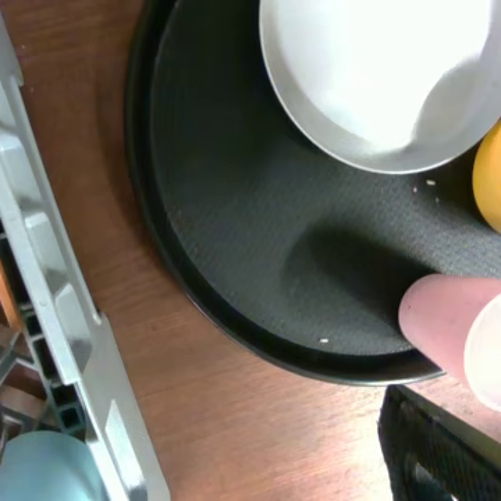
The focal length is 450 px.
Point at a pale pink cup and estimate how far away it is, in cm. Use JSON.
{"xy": [498, 329], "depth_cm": 25.9}
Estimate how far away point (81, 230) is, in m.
0.299
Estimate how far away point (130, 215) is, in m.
0.301
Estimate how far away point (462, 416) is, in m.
0.360
